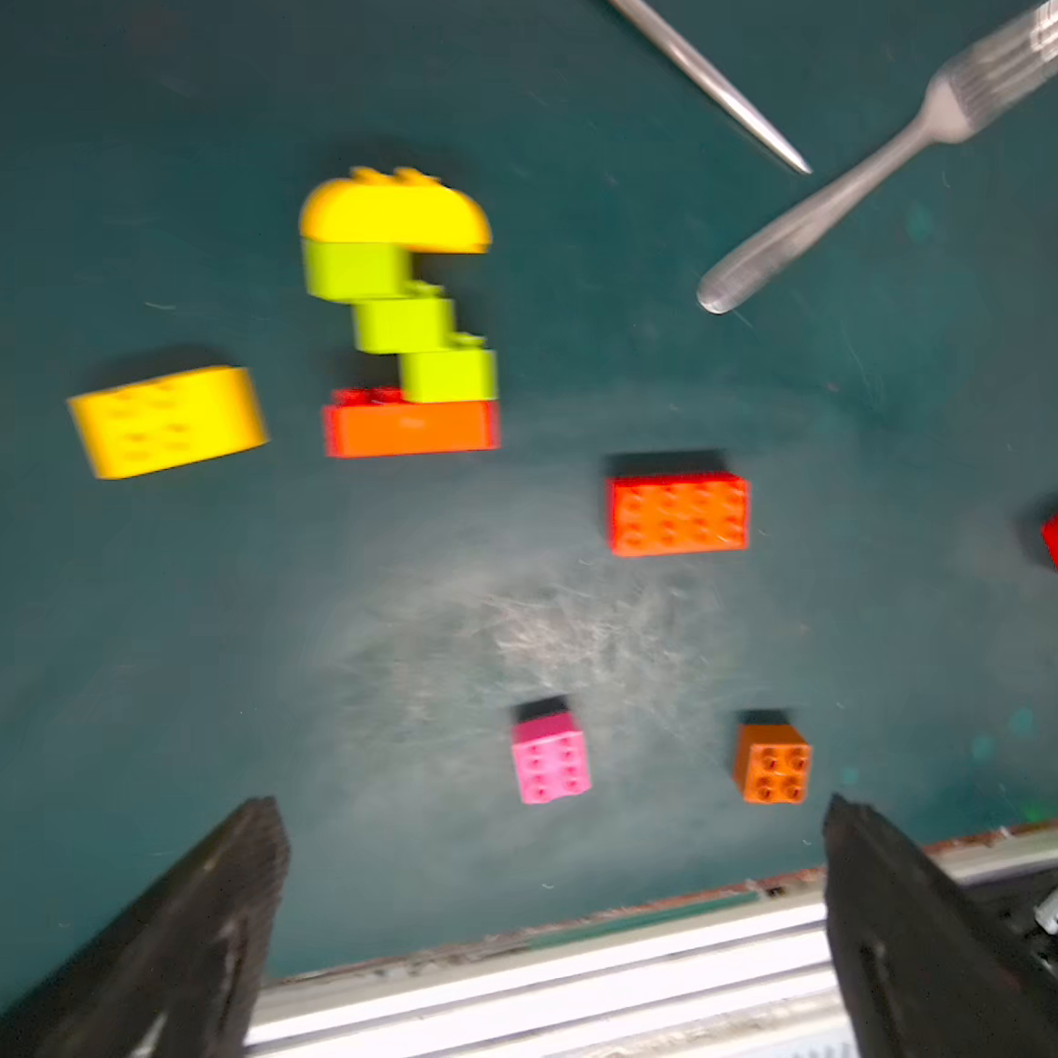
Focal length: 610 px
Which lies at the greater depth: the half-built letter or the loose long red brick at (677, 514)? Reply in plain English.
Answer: Looks like the loose long red brick.
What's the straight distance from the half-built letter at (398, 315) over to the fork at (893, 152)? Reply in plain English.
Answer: About 9.5 inches, straight-line.
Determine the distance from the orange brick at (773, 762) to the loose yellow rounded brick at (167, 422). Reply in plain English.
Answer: About 12.8 inches, straight-line.
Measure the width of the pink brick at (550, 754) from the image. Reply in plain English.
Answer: 1.4 inches
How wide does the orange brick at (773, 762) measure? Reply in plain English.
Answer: I'd say 1.5 inches.
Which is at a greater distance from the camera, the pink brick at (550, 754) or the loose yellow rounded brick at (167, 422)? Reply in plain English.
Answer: That's the pink brick.
